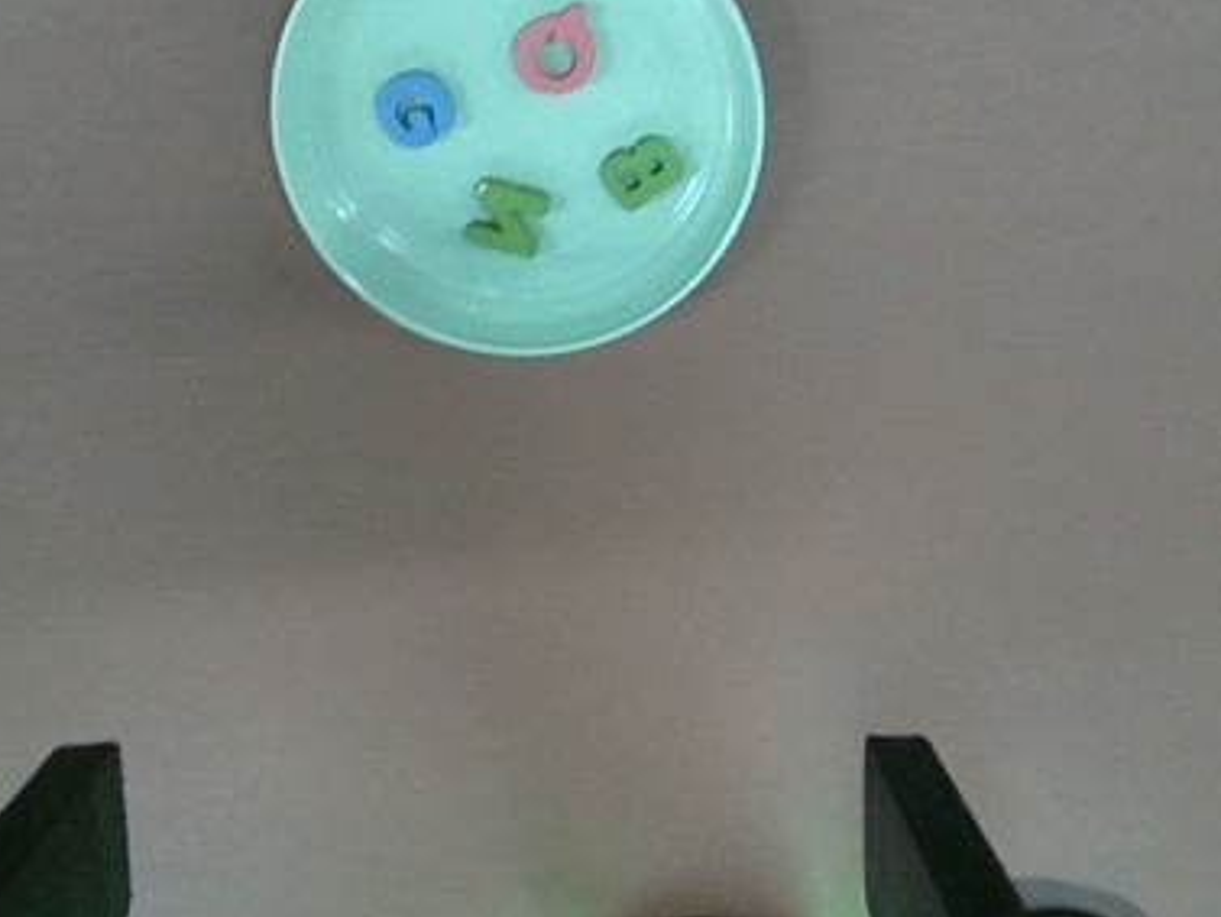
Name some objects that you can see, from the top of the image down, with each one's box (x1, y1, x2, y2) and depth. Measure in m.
- green letter: [599, 136, 687, 211], 0.526 m
- green letter: [463, 178, 551, 259], 0.534 m

